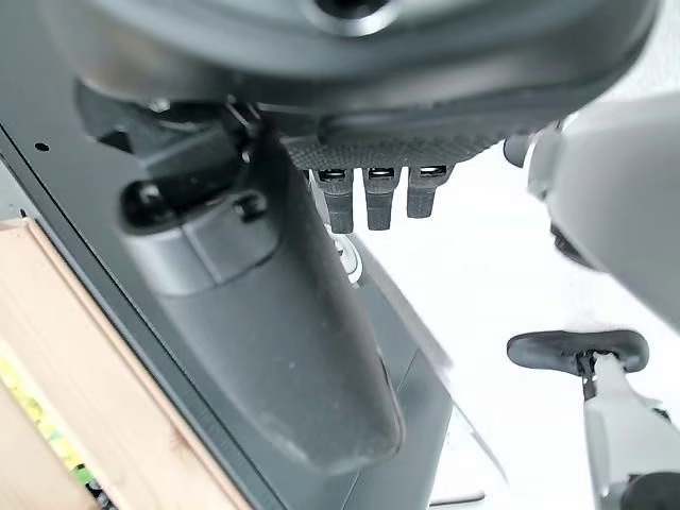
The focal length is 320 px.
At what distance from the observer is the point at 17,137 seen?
1.073 feet

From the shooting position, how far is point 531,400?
1.920 feet

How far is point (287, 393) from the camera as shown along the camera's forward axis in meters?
0.070

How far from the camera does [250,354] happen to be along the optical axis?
0.207ft

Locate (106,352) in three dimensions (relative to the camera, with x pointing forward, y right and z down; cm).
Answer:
(29.5, -21.3, 8.2)

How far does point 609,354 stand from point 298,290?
2.082ft

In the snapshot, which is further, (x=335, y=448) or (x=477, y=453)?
(x=477, y=453)

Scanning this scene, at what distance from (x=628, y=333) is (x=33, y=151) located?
82.0 centimetres

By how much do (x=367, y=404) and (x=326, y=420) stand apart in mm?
12

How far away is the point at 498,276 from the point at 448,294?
0.292ft

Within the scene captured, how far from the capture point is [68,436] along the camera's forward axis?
252 mm

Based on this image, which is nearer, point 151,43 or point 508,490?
point 151,43

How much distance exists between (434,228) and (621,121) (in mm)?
405

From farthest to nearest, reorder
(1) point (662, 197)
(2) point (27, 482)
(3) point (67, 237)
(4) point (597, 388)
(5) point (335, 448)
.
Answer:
(4) point (597, 388), (3) point (67, 237), (2) point (27, 482), (1) point (662, 197), (5) point (335, 448)

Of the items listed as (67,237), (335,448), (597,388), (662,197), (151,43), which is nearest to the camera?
(151,43)

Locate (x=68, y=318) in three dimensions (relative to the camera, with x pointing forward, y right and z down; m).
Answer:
(0.289, -0.244, 0.049)

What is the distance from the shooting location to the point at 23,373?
253 millimetres

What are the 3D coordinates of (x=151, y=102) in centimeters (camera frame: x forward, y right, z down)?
(5.0, -2.9, -2.5)

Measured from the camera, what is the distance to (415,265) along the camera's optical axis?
58.8 centimetres

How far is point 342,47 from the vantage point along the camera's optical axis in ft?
0.137

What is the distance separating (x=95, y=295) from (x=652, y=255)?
0.404 m

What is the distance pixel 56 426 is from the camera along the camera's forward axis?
25.1 centimetres

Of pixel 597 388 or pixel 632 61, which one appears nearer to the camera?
pixel 632 61
